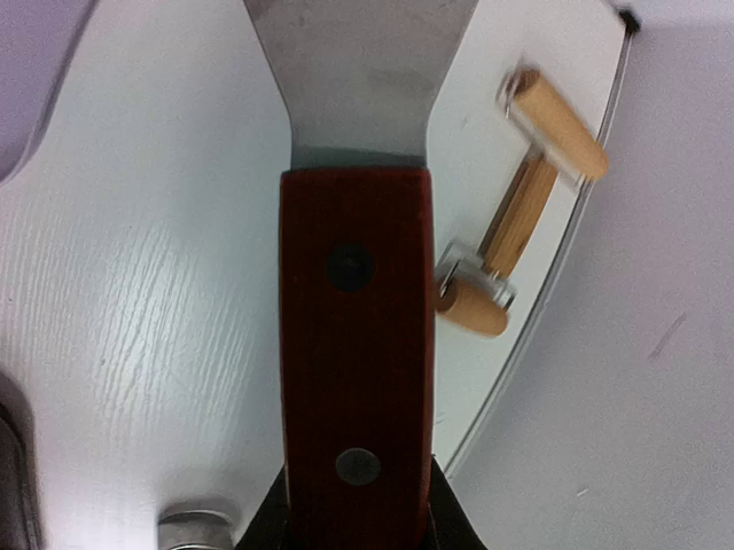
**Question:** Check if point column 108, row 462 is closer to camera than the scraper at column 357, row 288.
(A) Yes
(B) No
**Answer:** B

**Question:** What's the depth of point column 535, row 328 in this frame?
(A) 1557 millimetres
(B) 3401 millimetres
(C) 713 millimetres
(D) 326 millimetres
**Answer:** D

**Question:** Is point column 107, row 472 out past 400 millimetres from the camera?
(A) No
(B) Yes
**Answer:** A

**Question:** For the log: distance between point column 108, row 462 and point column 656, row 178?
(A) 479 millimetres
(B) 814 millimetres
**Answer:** A

